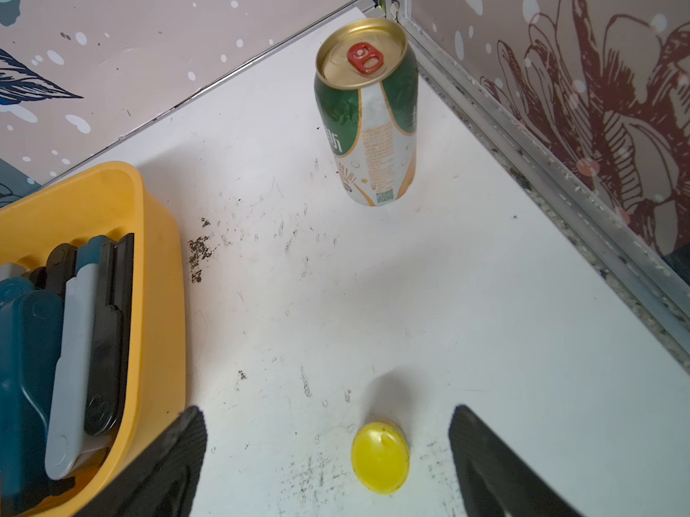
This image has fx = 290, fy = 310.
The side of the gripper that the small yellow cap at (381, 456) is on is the right.
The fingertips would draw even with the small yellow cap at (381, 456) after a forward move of 3.7 cm.
